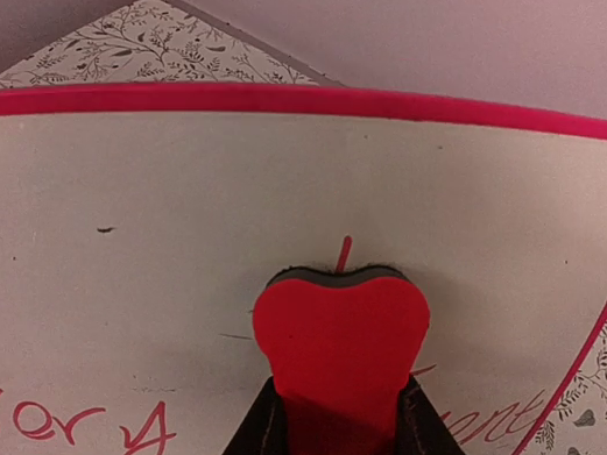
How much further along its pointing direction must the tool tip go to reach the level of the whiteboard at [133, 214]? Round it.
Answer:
Around 1 cm forward.
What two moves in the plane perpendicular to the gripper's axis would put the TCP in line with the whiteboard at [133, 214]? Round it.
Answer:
Go 5 cm left and 5 cm up.
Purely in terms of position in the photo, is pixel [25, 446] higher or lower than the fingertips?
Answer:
Pixel [25, 446] is lower in the photo.
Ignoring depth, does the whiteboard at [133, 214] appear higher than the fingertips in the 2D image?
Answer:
Yes.
